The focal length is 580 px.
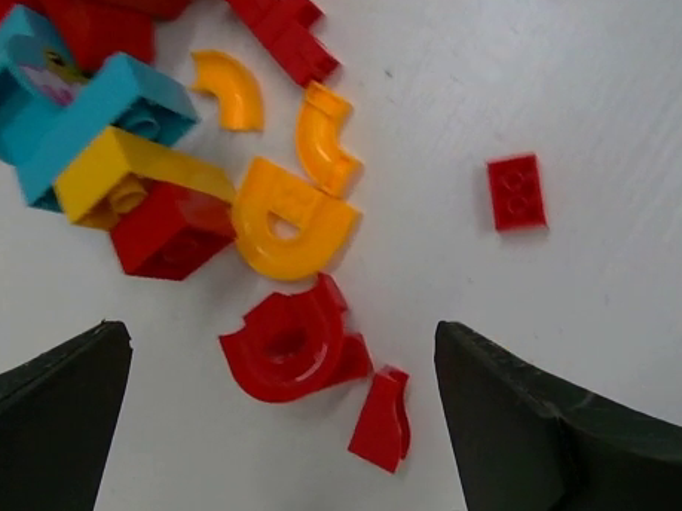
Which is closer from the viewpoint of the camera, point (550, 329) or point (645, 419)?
point (645, 419)

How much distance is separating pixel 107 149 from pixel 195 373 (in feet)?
0.36

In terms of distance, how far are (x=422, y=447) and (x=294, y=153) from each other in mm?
122

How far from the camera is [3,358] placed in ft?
0.96

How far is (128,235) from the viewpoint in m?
0.20

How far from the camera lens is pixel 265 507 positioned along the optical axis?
0.24 meters

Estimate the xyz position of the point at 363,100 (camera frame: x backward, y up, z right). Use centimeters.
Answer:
(-22.1, 5.8, 0.8)

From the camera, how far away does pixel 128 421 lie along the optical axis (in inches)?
10.39

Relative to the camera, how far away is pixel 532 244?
0.20 meters

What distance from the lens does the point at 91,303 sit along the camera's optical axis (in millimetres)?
270

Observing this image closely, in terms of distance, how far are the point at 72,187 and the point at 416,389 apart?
5.58 inches

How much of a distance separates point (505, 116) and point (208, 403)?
0.542 feet

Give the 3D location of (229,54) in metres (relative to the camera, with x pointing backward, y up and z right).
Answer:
(-0.240, 0.083, -0.046)

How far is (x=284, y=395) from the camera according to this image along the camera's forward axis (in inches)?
8.28

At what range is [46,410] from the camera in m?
0.10

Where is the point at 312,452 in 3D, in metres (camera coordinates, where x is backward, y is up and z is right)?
(-0.231, -0.079, -0.011)

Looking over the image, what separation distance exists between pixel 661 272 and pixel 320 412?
13.0cm

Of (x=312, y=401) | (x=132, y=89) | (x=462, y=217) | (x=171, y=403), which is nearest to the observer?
(x=132, y=89)

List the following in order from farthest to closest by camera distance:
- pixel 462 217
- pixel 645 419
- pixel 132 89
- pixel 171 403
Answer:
pixel 171 403
pixel 462 217
pixel 132 89
pixel 645 419

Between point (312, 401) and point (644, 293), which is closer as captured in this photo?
point (644, 293)

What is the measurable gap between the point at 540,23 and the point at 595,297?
93 millimetres

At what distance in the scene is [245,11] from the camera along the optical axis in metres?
0.22

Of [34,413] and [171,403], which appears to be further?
[171,403]
